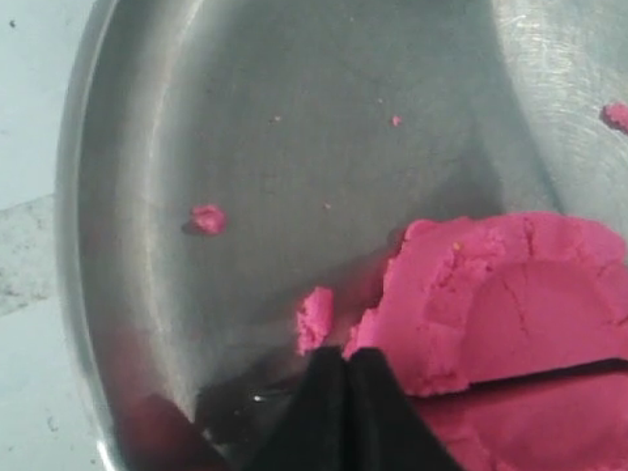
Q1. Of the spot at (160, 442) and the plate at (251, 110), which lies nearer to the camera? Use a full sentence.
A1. For the spot at (160, 442) versus the plate at (251, 110), closer to the camera is the spot at (160, 442).

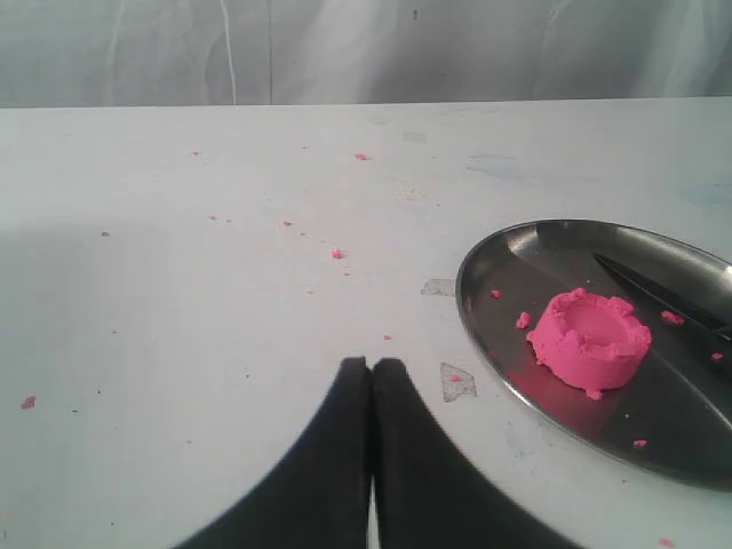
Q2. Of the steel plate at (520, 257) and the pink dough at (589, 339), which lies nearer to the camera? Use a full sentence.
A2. For the steel plate at (520, 257) versus the pink dough at (589, 339), closer to the camera is the pink dough.

